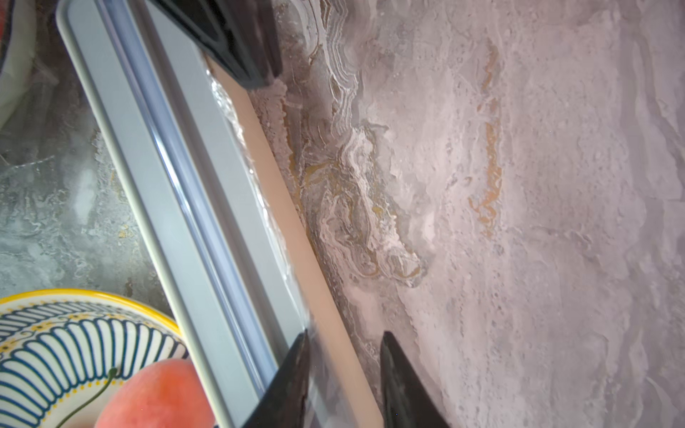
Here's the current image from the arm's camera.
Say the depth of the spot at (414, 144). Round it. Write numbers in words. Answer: sixteen centimetres
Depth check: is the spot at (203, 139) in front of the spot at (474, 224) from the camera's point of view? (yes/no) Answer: yes
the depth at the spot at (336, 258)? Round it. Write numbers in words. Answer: sixteen centimetres
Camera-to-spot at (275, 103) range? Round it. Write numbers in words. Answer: sixteen centimetres
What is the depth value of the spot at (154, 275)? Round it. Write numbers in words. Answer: fifteen centimetres
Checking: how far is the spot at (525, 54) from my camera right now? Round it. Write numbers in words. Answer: sixteen centimetres
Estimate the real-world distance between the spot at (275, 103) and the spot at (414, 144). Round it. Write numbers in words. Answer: ten centimetres
